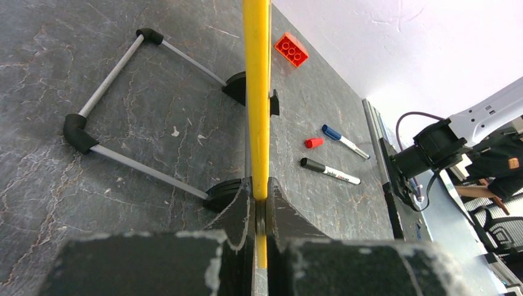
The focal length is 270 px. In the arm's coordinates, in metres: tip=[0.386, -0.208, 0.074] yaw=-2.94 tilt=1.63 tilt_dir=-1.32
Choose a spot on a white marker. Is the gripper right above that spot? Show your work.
White marker: pixel (308, 163)
Going straight down, the gripper lands at: (201, 229)
Offset right in the image ≈ 0.123 m
Offset up in the image ≈ 0.126 m
Image right, in the arm's axes = (cos(yaw), sin(yaw)) = (cos(-2.94), sin(-2.94)) = (-0.980, -0.200)
Image up, in the arm's axes = (-sin(yaw), cos(yaw)) = (0.200, -0.980)
Move = offset right · image right + offset up · image up = 0.123 · (-0.980, -0.200) + 0.126 · (0.200, -0.980) = (-0.095, -0.148) m
Goal = tip + move = (0.386, -0.208) + (-0.095, -0.148) = (0.291, -0.356) m
Distance to move = √((-0.095)² + (-0.148)²) = 0.176 m
Lined up (within 0.02 m)? 0.176 ≥ 0.02, so no
